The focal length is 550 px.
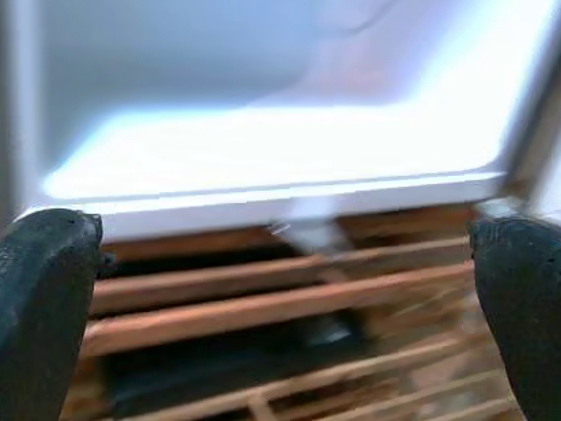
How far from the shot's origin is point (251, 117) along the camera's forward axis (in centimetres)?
46.5

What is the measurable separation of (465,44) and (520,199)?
142 mm

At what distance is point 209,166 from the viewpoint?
36.6cm

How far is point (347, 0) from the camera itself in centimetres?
50.6

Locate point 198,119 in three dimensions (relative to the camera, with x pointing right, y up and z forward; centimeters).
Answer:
(-6.7, 7.4, 43.5)

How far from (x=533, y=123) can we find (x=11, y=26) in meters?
0.371

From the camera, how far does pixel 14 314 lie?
0.063 metres

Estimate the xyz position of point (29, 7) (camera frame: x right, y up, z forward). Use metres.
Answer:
(-0.125, 0.101, 0.258)

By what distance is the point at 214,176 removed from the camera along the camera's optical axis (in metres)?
0.356

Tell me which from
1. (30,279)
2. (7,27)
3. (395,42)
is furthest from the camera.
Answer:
(395,42)

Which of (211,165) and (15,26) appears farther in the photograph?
(211,165)

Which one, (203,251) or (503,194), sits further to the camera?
(503,194)

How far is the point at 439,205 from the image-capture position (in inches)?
17.29

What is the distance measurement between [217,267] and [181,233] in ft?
0.150

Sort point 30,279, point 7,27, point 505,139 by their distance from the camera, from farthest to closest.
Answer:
point 505,139 → point 7,27 → point 30,279

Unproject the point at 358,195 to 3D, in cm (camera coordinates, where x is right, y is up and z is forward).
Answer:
(5.5, 1.1, 39.5)

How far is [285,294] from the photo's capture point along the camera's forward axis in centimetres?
35.2

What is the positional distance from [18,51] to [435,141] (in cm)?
36.1

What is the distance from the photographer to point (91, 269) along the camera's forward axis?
9.3 centimetres

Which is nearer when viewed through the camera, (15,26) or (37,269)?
(37,269)

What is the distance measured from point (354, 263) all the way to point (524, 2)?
24.5cm

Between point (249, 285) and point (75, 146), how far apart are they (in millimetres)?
141

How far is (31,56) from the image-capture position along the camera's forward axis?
10.62 inches
